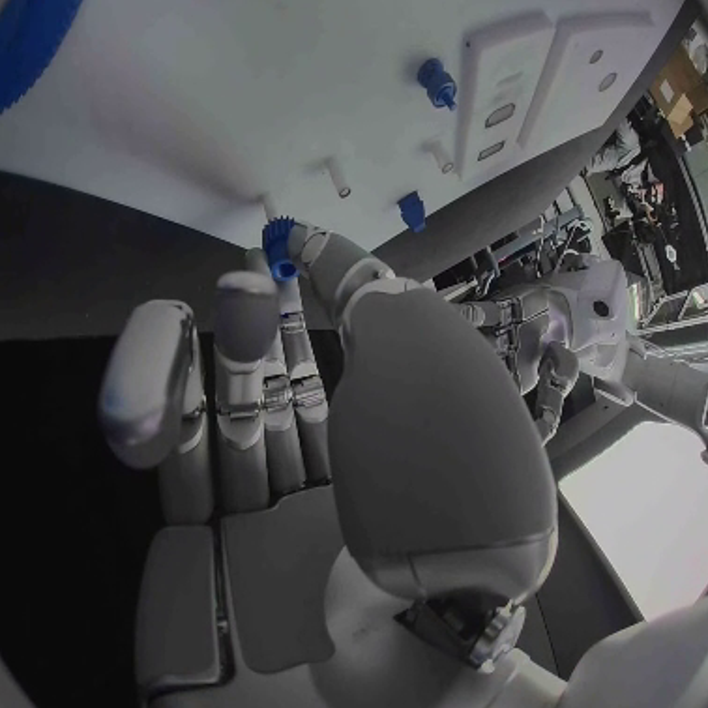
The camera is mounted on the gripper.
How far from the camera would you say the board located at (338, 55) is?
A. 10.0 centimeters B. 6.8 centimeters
B
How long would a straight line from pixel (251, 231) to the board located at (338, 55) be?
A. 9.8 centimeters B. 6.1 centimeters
A
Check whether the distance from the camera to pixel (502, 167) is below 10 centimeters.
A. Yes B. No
B
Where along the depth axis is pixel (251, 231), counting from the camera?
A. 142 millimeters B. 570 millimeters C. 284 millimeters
A
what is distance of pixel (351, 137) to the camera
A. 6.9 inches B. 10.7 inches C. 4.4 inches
C
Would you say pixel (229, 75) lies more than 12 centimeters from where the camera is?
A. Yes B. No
B
